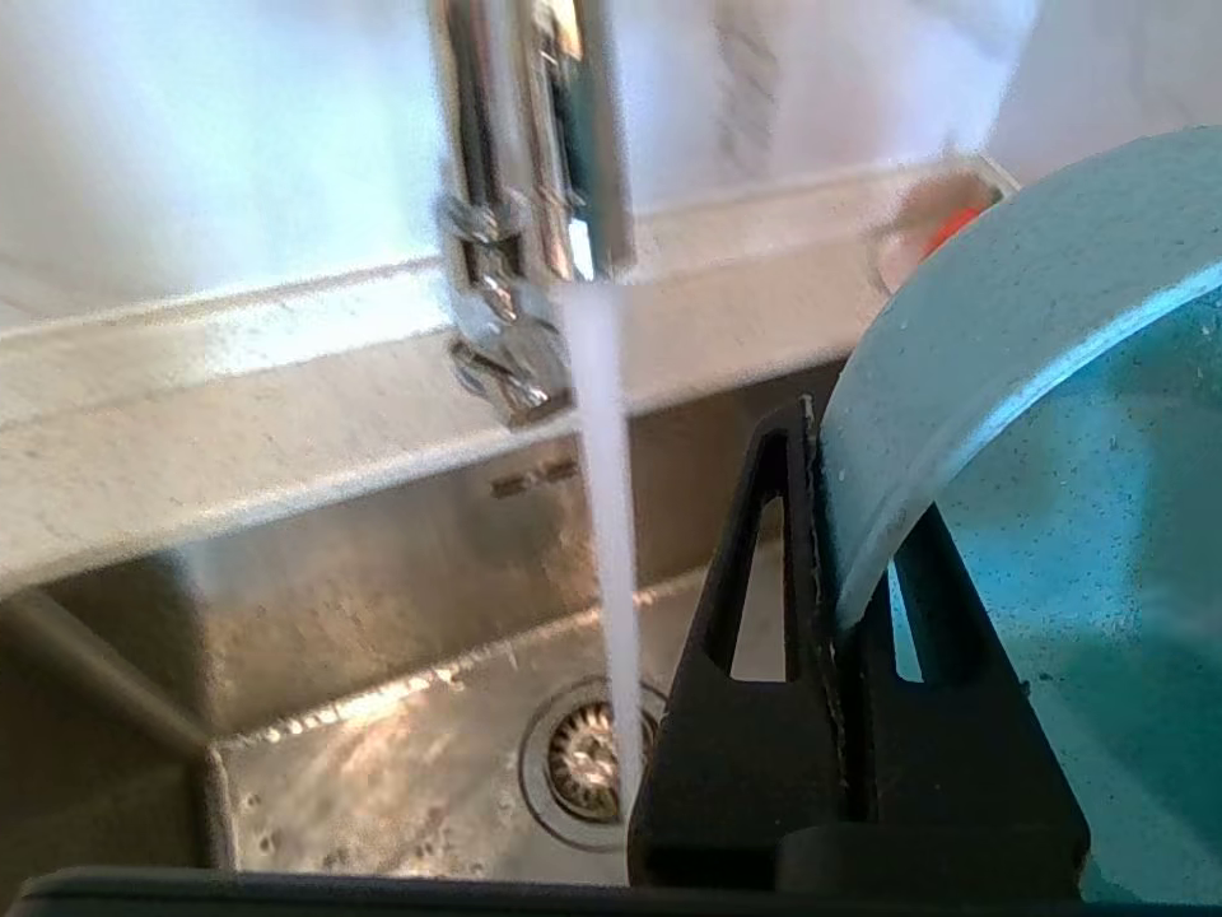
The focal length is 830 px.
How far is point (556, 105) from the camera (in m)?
0.171
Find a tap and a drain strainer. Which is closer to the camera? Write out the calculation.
Tap: at (561, 224), depth ≈ 18.4 cm
Drain strainer: at (567, 749), depth ≈ 55.8 cm
Comparison: 18.4 < 55.8
Closer to the camera: tap
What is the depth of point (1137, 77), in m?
0.496
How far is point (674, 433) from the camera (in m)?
0.510
